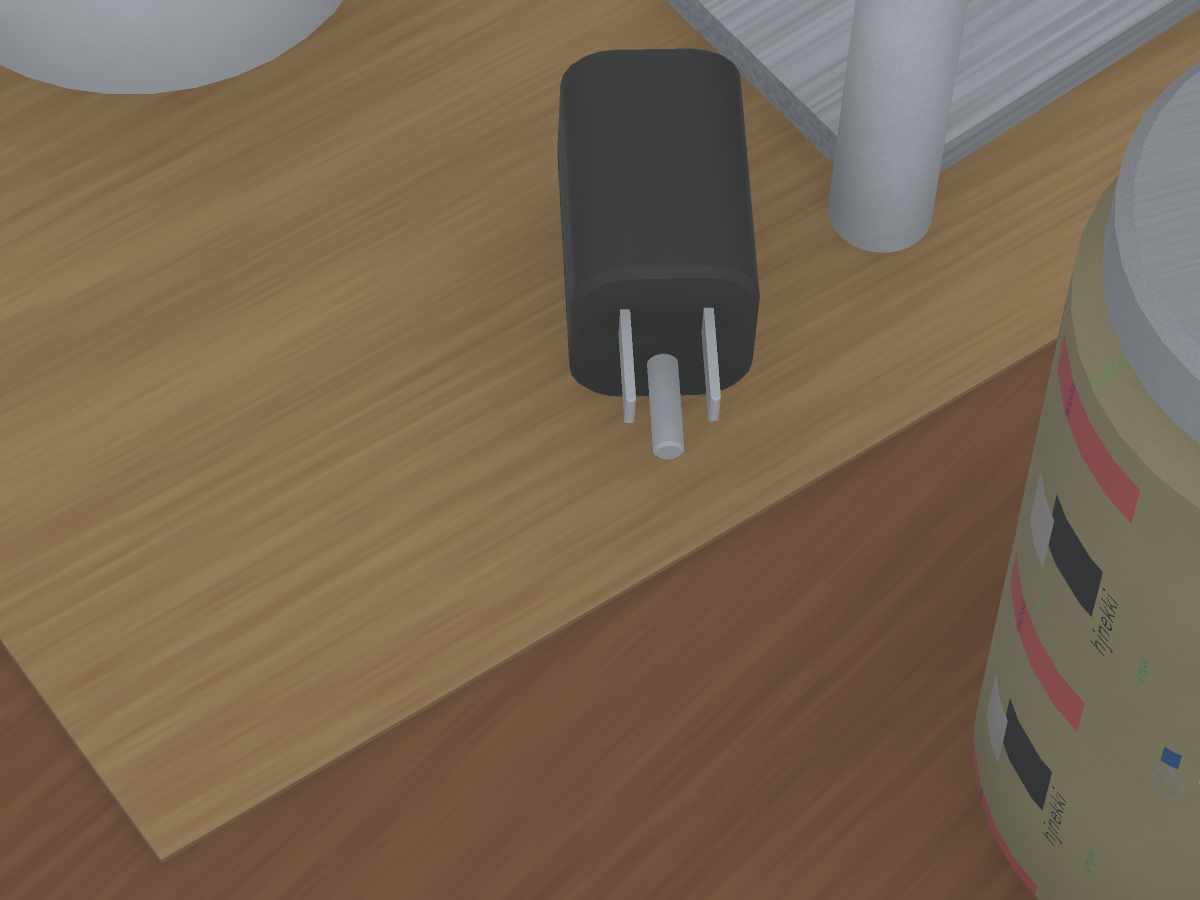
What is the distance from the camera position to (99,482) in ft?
2.11

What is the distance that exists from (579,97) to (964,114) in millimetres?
70

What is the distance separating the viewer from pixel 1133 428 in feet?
1.68

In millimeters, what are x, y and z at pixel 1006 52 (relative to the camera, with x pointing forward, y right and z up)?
(687, 67, 65)

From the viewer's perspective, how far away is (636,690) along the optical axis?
0.63 meters

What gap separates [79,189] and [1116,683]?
8.27 inches

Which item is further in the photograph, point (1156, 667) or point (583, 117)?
point (583, 117)

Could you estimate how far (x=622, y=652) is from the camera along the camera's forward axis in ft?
2.07

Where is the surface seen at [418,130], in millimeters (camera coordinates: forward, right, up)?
(683, -30, 52)

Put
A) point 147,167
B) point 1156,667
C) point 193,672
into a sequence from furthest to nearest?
point 147,167 → point 193,672 → point 1156,667

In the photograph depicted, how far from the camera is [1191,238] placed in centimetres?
50.5

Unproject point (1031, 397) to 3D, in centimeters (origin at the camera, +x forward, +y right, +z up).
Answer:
(65.9, 6.8, 0.8)

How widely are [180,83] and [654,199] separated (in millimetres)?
94

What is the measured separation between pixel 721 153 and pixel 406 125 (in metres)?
0.07

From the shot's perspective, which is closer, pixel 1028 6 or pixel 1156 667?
pixel 1156 667

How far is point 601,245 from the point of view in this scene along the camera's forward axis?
631mm

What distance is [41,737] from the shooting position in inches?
24.34

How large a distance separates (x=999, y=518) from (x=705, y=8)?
104mm

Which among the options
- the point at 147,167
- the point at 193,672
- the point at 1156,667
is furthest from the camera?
the point at 147,167

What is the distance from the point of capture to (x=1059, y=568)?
54.7 centimetres

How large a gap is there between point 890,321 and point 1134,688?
0.13 metres

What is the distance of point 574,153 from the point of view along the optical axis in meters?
0.64
